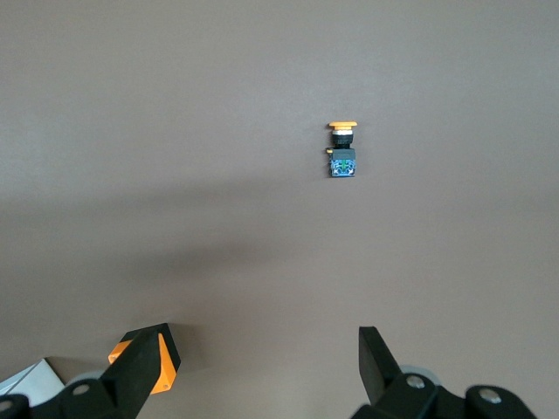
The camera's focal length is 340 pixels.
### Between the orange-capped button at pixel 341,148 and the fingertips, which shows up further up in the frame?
the orange-capped button at pixel 341,148

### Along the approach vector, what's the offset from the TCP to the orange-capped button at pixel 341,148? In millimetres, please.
325 mm

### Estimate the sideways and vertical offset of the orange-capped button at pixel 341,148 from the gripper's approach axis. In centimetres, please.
right: 9.9 cm, up: 11.0 cm

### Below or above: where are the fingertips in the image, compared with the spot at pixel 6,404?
above

